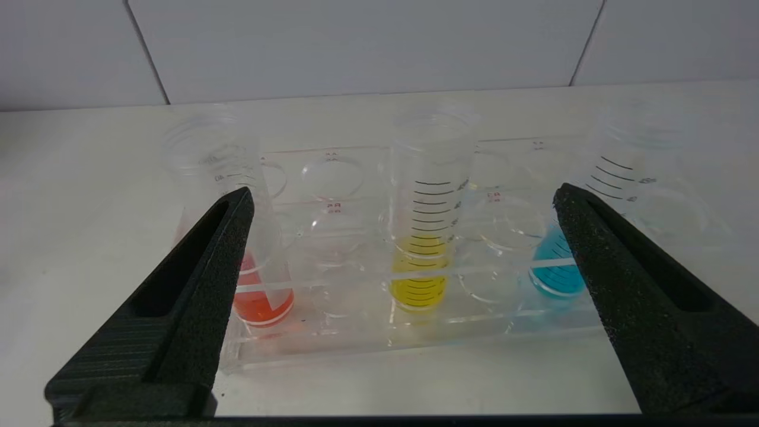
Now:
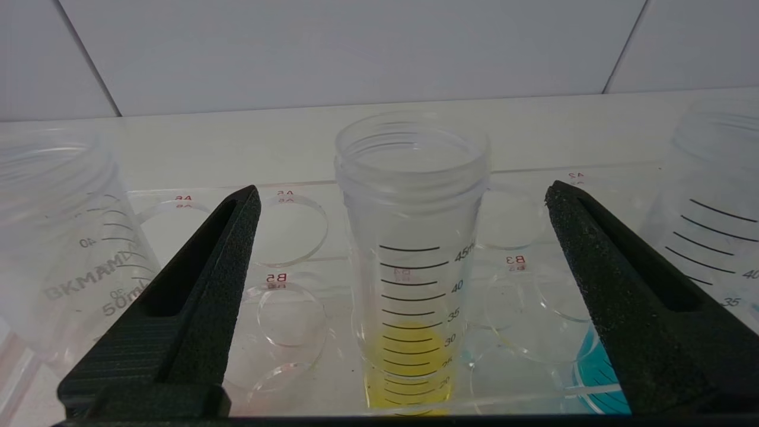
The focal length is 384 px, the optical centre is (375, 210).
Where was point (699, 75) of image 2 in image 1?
[648, 70]
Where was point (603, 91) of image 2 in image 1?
[570, 83]
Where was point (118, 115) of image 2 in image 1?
[167, 103]
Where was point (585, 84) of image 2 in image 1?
[554, 78]
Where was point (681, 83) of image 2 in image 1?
[633, 77]
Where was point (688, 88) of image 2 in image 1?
[640, 81]
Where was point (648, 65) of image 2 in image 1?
[605, 62]
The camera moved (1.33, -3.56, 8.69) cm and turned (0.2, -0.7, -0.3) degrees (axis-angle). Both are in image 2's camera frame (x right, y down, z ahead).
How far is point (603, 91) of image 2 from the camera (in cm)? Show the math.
Same point in image 1: (570, 83)
Lens distortion: small
Without the rotation = (570, 83) rotated by (-0.2, 0.7, 0.3) degrees = (576, 85)
Shift in x = 576 - 603 = -27 px
Pixels from centre = 576 - 375 = 201 px
Depth = (focal length * move right - pixels from centre * move ahead) / shift = (384 * 1.33 - 201 * 8.69) / (-27) = (510.72 - 1746.69) / (-27) = -1235.97 / (-27) = 45.8 cm
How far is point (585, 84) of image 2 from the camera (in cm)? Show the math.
Same point in image 1: (554, 78)
Lens distortion: small
Without the rotation = (554, 78) rotated by (-0.2, 0.7, 0.3) degrees = (560, 80)
Shift in x = 560 - 585 = -25 px
Pixels from centre = 560 - 375 = 185 px
Depth = (focal length * move right - pixels from centre * move ahead) / shift = (384 * 1.33 - 185 * 8.69) / (-25) = (510.72 - 1607.65) / (-25) = -1096.93 / (-25) = 43.9 cm
